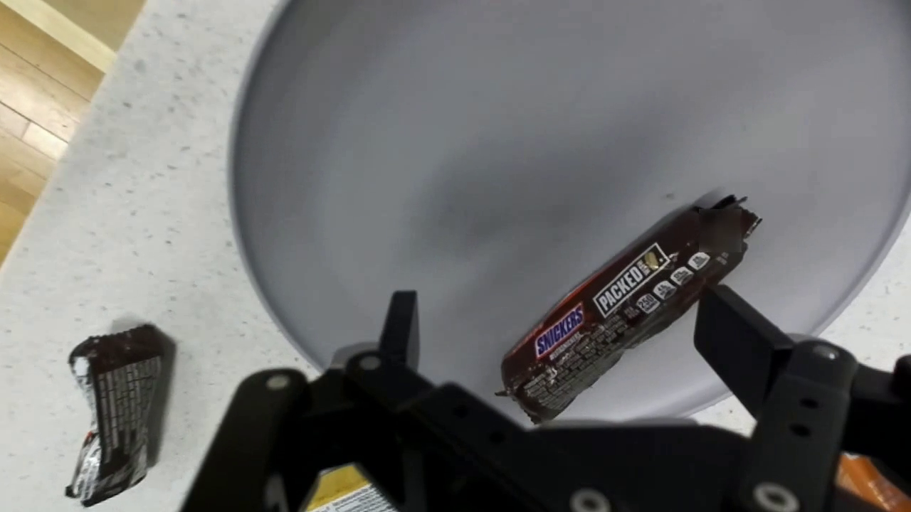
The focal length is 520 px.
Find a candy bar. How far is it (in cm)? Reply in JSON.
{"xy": [626, 306], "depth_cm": 21.6}
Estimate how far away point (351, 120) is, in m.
0.19
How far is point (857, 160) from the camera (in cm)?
20.8
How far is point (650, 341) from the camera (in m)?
0.25
